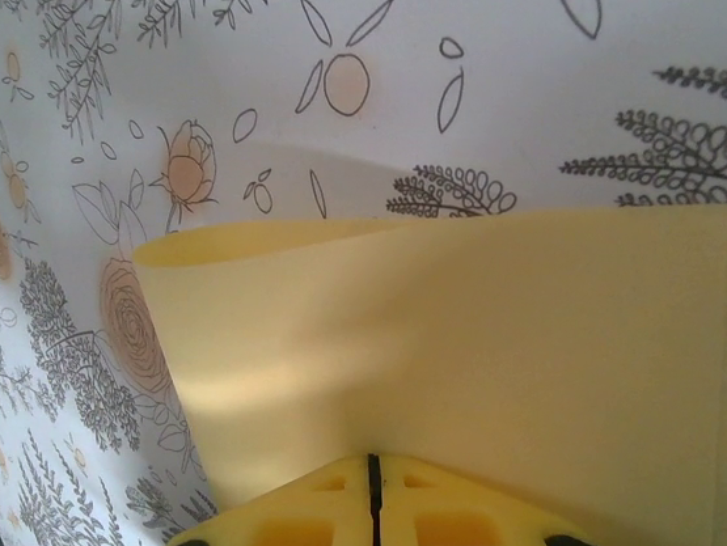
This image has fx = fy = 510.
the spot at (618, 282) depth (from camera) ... 0.060 metres.
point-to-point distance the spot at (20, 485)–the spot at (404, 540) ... 0.289 metres.
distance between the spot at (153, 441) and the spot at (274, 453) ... 0.068 metres.
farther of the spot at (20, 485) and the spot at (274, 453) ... The spot at (20, 485).
